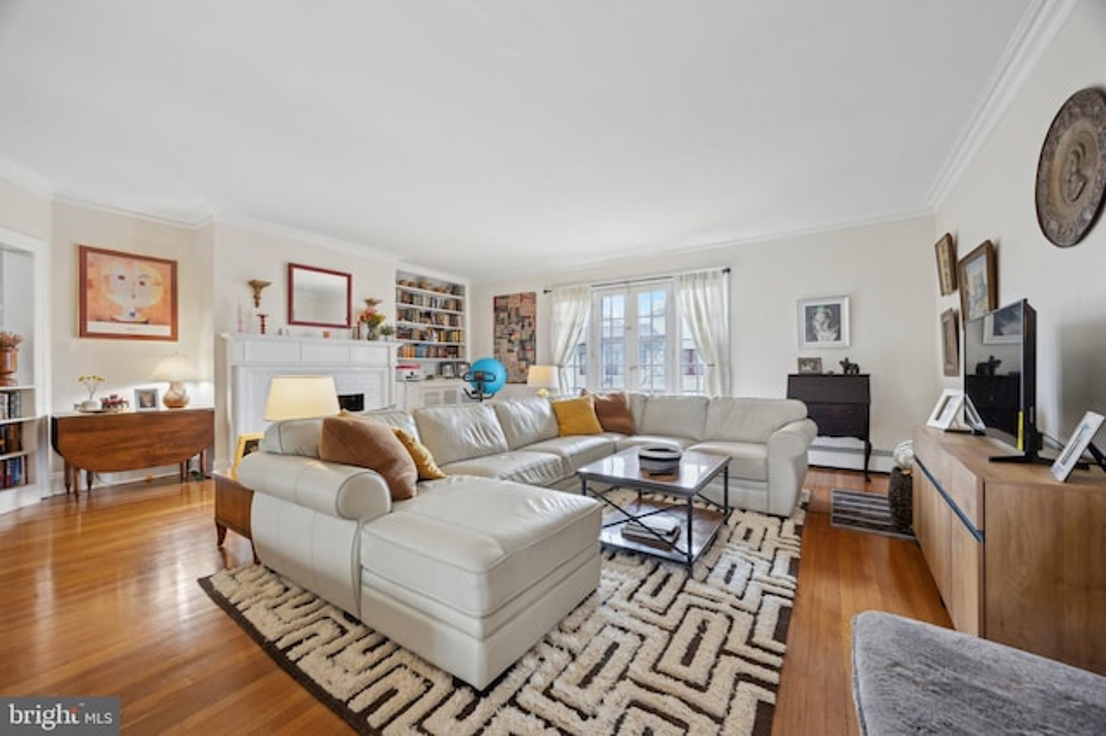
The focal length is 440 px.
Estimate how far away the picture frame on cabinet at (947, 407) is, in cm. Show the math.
Opposite edges: (953, 388), (941, 430)
Actual size: about 24.0 cm
Size in pixels = sqrt((953 - 941)^2 + (430 - 388)^2) = 44 px
Distance = focal length * actual size / size in pixels = 440 * 24.0 / 44 = 240.0 cm
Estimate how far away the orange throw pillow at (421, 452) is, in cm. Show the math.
Opposite edges: (399, 428), (433, 480)
Actual size: about 33.6 cm
Size in pixels = sqrt((433 - 399)^2 + (480 - 428)^2) = 62 px
Distance = focal length * actual size / size in pixels = 440 * 33.6 / 62 = 238.5 cm
